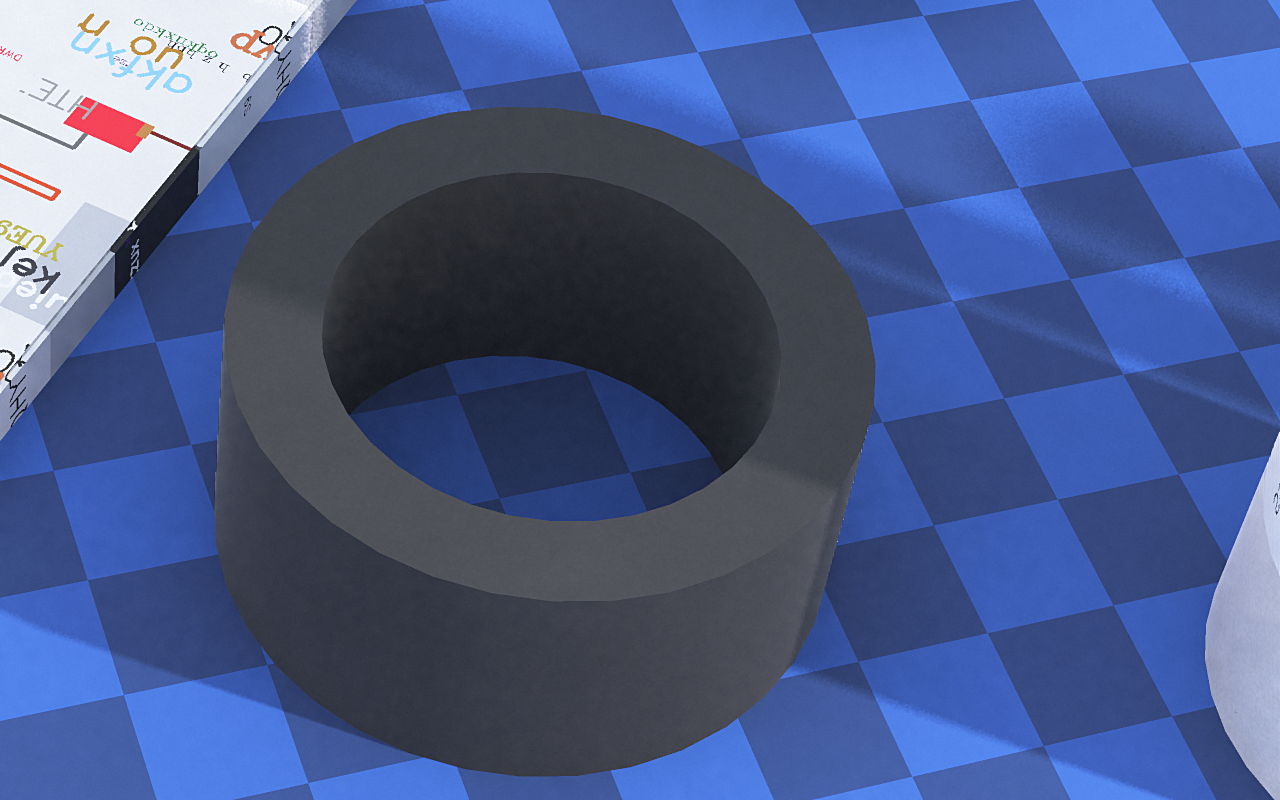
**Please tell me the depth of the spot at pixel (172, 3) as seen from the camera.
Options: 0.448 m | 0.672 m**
0.672 m

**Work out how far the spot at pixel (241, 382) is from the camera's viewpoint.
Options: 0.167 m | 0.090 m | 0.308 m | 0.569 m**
0.569 m

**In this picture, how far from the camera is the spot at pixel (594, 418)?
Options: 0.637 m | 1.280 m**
0.637 m

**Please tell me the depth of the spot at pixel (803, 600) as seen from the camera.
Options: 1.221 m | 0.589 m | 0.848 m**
0.589 m

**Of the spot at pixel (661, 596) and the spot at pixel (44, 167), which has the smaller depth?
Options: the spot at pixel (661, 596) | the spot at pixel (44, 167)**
the spot at pixel (661, 596)

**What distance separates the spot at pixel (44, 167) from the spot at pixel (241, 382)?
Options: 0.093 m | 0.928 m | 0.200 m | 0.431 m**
0.093 m

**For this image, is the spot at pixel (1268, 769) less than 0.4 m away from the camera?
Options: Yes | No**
No

